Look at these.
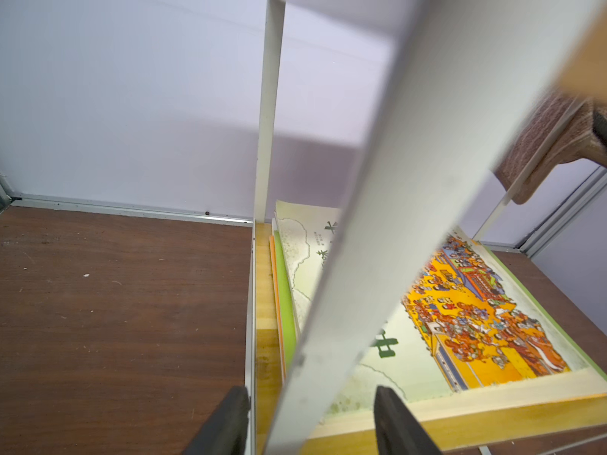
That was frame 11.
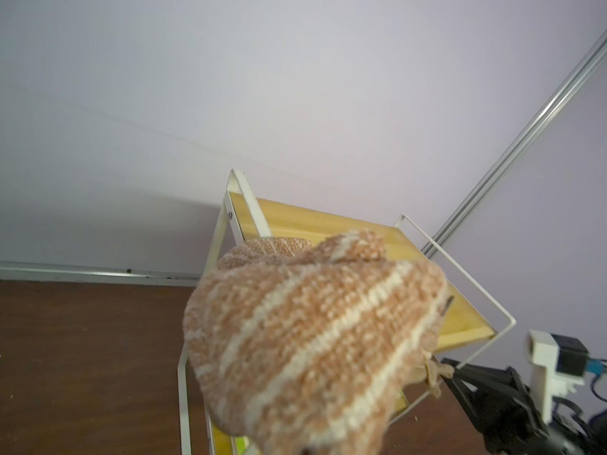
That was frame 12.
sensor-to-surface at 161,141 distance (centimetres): 42.2
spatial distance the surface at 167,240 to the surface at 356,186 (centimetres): 43.2
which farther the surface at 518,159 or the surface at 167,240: surface at 518,159
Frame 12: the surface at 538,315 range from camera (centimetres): 62.1
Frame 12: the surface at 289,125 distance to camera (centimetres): 48.1
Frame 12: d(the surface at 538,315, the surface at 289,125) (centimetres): 73.8
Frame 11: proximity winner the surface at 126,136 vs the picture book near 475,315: picture book near 475,315
